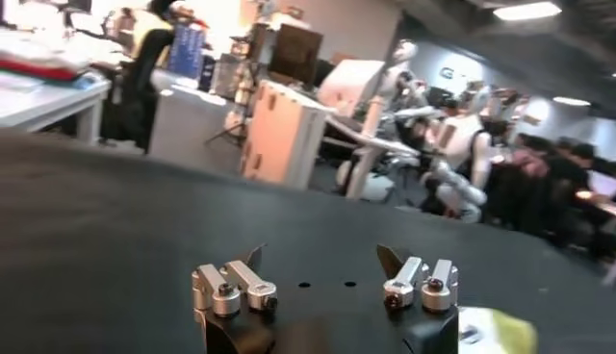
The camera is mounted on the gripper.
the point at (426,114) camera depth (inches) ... 110.0
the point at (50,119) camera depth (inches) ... 26.4
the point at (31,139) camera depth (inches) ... 17.9
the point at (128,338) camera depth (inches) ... 9.0
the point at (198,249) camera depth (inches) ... 13.8
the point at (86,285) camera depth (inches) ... 10.2
